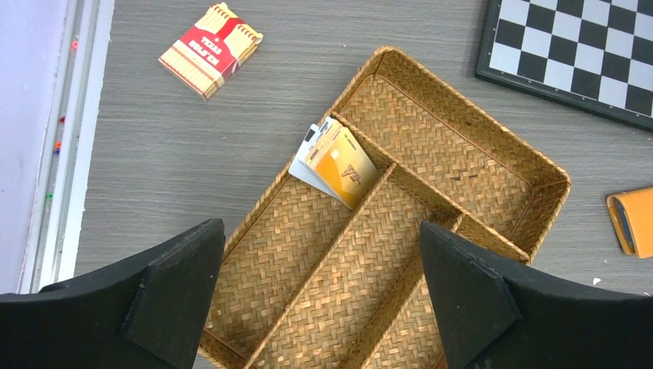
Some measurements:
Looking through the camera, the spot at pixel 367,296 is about 36.3 cm away.
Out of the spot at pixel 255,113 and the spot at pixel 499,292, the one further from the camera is the spot at pixel 255,113.
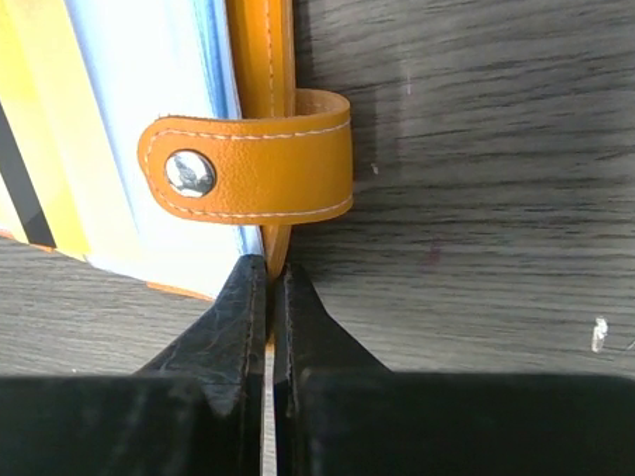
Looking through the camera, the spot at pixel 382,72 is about 11.6 cm away.
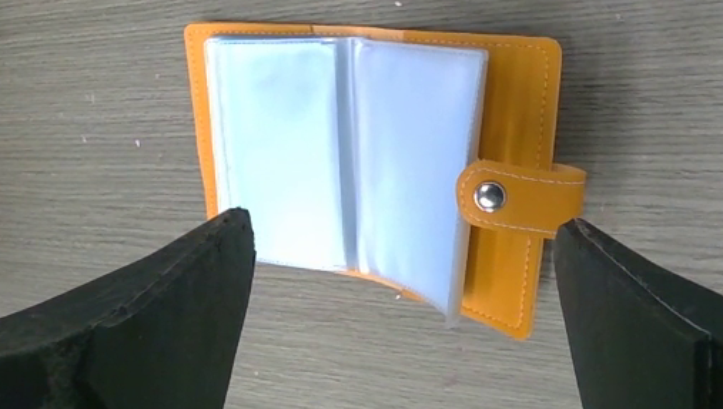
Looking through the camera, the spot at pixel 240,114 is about 25.7 cm away.
